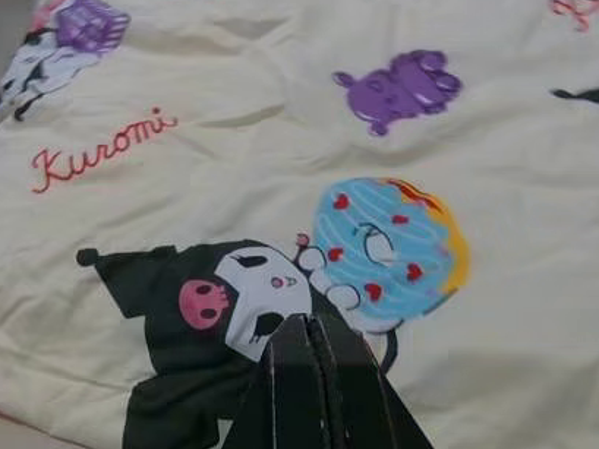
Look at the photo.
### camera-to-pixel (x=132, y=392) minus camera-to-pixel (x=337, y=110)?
-14.4 cm

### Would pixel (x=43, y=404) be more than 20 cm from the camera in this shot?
Yes

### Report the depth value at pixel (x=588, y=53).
58.8 cm

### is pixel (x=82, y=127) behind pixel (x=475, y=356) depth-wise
Yes

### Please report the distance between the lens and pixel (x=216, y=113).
56.5 cm

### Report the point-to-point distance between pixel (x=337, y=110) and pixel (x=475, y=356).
26.7 cm

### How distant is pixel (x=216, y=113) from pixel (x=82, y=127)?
12.7 cm

